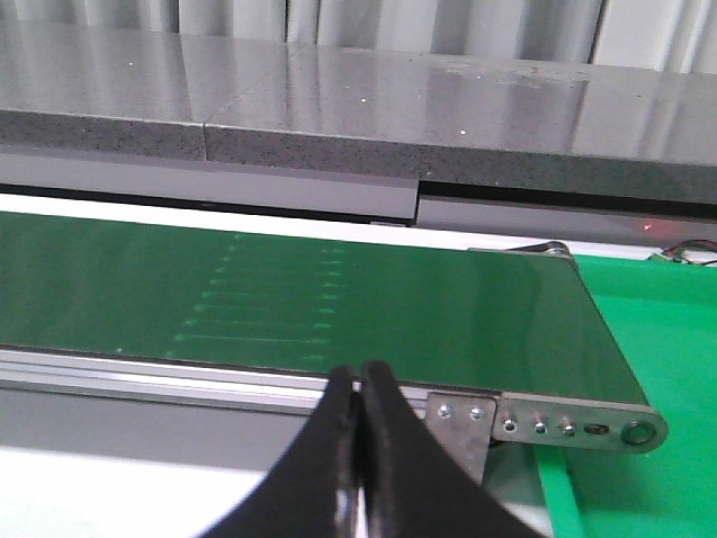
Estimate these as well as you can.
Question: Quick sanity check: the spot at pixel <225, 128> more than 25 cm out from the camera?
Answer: Yes

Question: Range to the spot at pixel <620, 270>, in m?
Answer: 0.484 m.

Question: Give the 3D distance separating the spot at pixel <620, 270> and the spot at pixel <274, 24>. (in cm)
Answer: Straight line: 87.2 cm.

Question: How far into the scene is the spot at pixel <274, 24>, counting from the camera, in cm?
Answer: Depth: 109.2 cm.

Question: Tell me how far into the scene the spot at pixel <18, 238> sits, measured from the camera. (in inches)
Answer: It's about 15.0 in away.

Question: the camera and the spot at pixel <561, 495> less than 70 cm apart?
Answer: Yes

